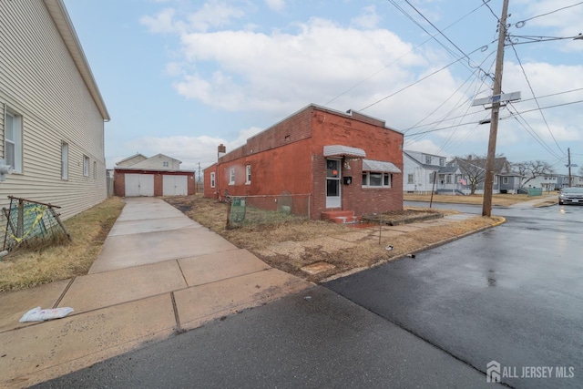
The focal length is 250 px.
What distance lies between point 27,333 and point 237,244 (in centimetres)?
412

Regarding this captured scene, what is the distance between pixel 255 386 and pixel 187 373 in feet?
2.09

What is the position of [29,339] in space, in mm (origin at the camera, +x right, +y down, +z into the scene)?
(-2757, 1525, 2631)

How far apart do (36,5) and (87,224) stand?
6.80 m

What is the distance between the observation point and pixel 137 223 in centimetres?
979

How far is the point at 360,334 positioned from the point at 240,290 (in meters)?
1.91

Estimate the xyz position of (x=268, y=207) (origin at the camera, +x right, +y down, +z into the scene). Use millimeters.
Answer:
(-1266, 695, 13617)

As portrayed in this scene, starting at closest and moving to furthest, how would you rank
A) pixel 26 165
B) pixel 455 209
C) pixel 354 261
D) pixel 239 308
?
pixel 239 308, pixel 354 261, pixel 26 165, pixel 455 209

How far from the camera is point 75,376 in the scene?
215 centimetres

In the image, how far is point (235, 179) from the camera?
60.9ft

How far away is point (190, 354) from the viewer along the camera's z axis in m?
2.43

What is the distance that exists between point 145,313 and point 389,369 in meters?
2.88

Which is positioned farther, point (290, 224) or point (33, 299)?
point (290, 224)

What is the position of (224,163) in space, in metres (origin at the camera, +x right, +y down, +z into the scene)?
(-5.68, -2.63, 21.22)

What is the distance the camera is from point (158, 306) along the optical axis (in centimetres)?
335

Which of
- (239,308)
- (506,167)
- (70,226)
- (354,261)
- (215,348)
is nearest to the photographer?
(215,348)

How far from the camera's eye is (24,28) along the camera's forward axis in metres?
6.62

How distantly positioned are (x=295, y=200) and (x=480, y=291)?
779cm

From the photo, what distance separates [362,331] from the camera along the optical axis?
9.32 feet

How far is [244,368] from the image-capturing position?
2.25m

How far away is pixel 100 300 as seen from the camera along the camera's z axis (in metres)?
3.50

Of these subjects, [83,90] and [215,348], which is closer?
[215,348]
